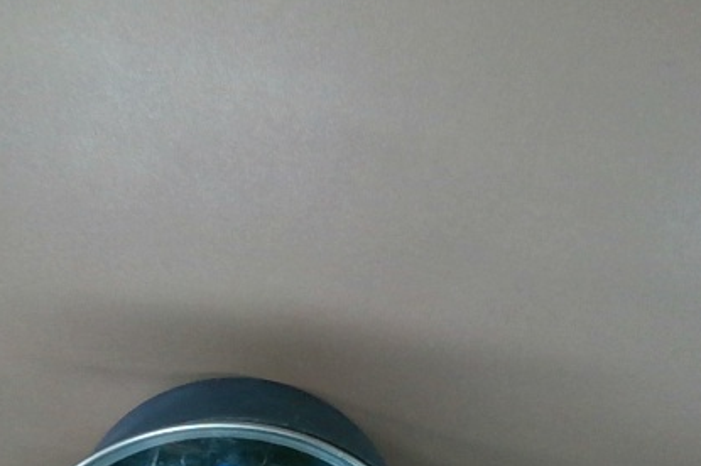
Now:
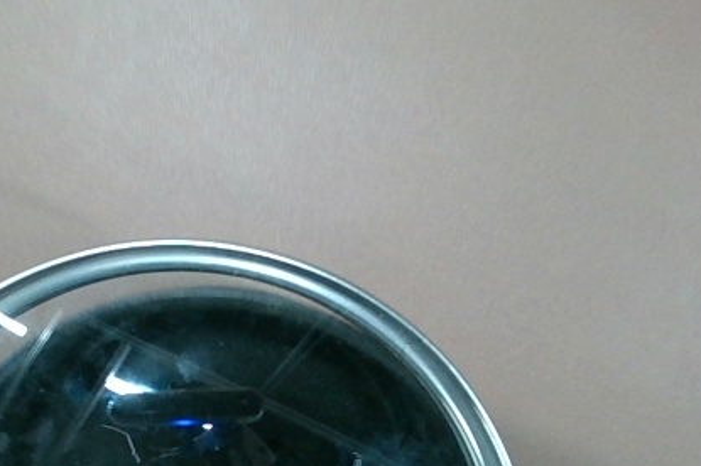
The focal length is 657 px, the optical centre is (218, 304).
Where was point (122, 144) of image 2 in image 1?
[74, 290]
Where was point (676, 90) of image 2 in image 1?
[505, 139]
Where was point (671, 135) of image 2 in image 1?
[511, 176]
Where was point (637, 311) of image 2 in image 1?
[522, 321]
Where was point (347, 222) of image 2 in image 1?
[268, 308]
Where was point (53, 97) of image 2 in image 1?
[9, 266]
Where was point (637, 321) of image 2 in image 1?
[524, 330]
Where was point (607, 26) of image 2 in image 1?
[436, 102]
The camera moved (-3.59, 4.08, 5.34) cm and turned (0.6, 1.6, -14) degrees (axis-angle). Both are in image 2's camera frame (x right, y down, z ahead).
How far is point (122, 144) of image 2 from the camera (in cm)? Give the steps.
In image 1: (74, 290)
Lens distortion: small
Corrected for the turn = (74, 290) rotated by (-0.6, -1.6, 14) degrees = (62, 260)
Shift in y = 260 - 144 = 116 px
Pixels from centre = 260 - 304 = -44 px
Depth = (focal length * move down - pixels from centre * move ahead) / shift = (657 * 4.08 - (-44) * 5.34) / 116 = (2680.56 - (-234.96)) / 116 = 2915.52 / 116 = 25.1 cm
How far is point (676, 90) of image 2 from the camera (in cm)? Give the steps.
In image 1: (505, 139)
Lens distortion: small
Corrected for the turn = (505, 139) rotated by (-0.6, -1.6, 14) degrees = (513, 219)
Shift in x = 513 - 676 = -163 px
Pixels from centre = 513 - 218 = 295 px
Depth = (focal length * move right - pixels from centre * move ahead) / shift = (657 * (-3.59) - 295 * 5.34) / (-163) = (-2358.63 - 1575.3) / (-163) = -3933.93 / (-163) = 24.1 cm
